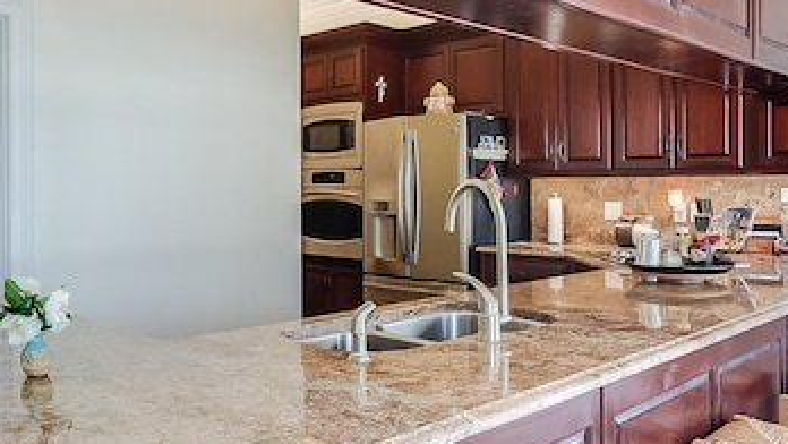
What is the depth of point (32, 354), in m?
1.413
